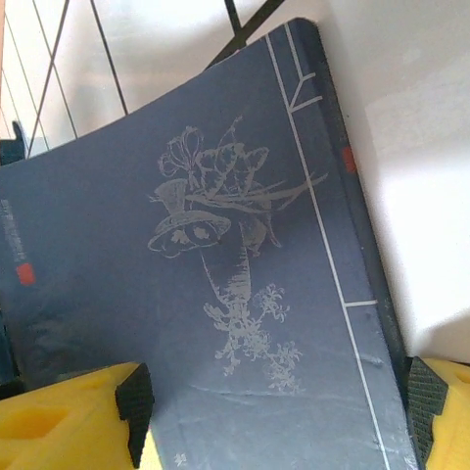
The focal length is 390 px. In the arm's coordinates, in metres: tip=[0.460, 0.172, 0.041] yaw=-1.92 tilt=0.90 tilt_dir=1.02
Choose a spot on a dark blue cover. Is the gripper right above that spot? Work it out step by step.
Dark blue cover: pixel (183, 240)
Going straight down, the gripper lands at: (332, 352)
Error right in the image ≈ -0.053 m
Error up in the image ≈ 0.022 m
Image right, in the arm's axes = (cos(yaw), sin(yaw)) = (cos(-1.92), sin(-1.92)) = (-0.342, -0.940)
Image up, in the arm's axes = (-sin(yaw), cos(yaw)) = (0.940, -0.342)
Move = error right * image right + error up * image up = -0.053 * (-0.342, -0.940) + 0.022 * (0.940, -0.342) = (0.039, 0.042) m
Goal = tip + move = (0.460, 0.172) + (0.039, 0.042) = (0.499, 0.214) m
Distance to move = sqrt(0.039^2 + 0.042^2) = 0.057 m
Lined up (within 0.02 m)? 0.057 >= 0.02, so no
